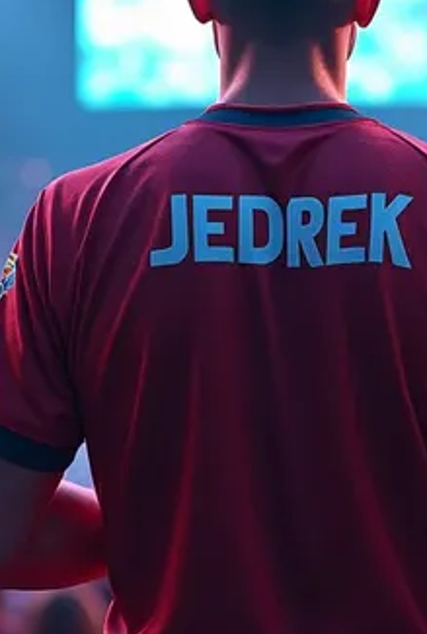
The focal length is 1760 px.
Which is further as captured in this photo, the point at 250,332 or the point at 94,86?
the point at 94,86

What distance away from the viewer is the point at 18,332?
1.93 m

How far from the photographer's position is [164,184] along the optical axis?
1.91m

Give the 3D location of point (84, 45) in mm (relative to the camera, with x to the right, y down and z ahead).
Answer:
(-1807, -3807, 24715)

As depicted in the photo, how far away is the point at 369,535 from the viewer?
1.81 meters

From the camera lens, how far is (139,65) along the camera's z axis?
2458 centimetres

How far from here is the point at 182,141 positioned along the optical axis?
1.94 meters

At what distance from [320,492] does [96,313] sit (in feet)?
1.02

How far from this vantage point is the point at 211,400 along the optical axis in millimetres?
1847

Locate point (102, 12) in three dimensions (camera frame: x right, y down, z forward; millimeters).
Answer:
(-1549, -4240, 24508)

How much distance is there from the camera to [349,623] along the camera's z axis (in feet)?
5.90

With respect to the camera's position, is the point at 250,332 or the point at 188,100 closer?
the point at 250,332

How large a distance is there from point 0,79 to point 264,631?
2637cm

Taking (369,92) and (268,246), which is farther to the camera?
(369,92)

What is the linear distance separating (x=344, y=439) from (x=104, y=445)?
0.27 m

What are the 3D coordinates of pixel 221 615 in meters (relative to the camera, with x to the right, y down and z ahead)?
(0.01, 0.31, 1.81)

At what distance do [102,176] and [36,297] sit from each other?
15cm

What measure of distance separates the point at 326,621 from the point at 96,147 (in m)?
26.4

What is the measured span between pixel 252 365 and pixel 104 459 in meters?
0.20

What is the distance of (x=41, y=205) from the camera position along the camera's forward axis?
6.45 feet

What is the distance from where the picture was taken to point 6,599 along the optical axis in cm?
1291
